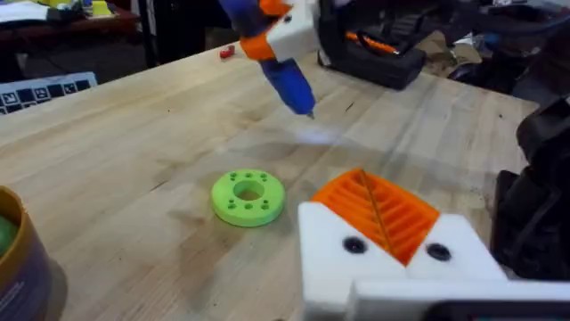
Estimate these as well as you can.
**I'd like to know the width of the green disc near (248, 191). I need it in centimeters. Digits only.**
9

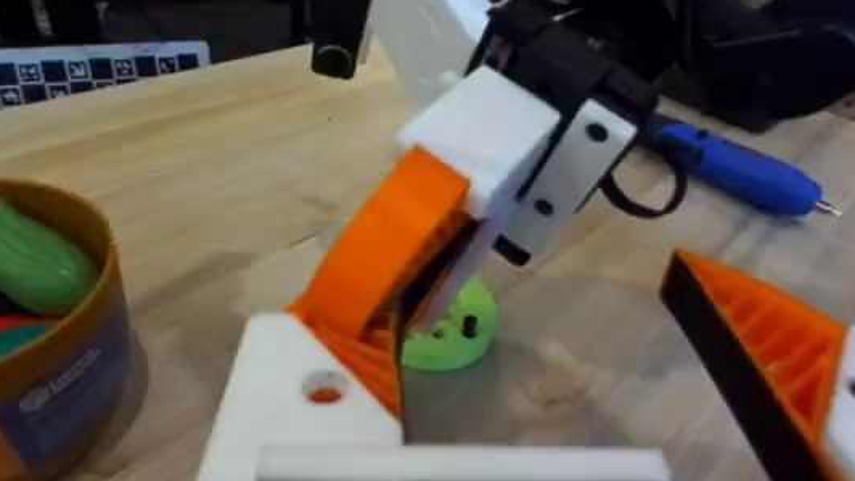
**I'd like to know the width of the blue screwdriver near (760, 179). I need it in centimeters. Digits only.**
4

